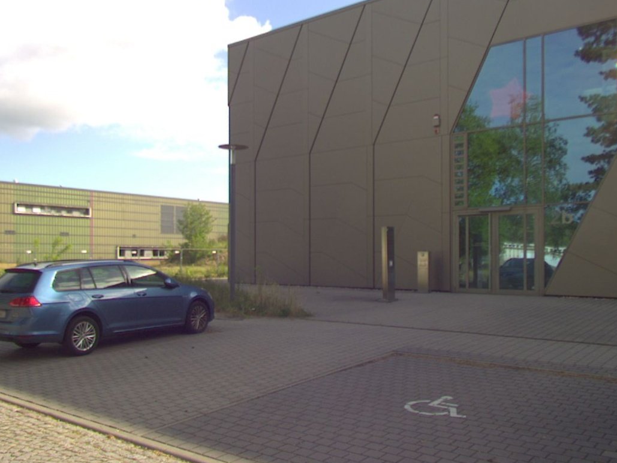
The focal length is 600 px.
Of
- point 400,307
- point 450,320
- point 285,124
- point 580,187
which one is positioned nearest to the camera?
point 450,320

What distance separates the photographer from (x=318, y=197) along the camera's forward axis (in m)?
22.3

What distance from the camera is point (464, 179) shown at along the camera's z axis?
19107 mm

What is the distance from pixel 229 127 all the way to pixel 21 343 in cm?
1775

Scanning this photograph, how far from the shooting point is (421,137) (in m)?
20.0

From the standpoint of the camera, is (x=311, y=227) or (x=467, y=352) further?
(x=311, y=227)

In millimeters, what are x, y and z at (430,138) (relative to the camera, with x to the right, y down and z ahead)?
(3903, -2911, 19832)

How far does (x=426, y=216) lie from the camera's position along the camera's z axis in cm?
1974

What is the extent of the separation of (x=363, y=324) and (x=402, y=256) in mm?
7997

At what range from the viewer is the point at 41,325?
8.64 metres

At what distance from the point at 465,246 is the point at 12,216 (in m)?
66.4

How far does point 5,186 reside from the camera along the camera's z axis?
70.5 meters

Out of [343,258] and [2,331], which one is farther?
[343,258]

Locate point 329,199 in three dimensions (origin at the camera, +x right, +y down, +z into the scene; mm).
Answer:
(740, -1137, 22083)

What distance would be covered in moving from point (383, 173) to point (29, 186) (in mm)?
64416

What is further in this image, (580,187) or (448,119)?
(580,187)

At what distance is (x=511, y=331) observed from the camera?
11204 millimetres

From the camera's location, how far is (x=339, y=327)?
1210cm

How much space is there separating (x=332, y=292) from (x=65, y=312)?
12.4m

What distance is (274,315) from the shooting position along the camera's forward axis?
1383 centimetres

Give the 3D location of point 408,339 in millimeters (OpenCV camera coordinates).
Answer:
(1680, 1782, 10272)

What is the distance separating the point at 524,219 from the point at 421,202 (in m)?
3.25

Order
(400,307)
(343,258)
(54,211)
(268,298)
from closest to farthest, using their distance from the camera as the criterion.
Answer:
(268,298)
(400,307)
(343,258)
(54,211)
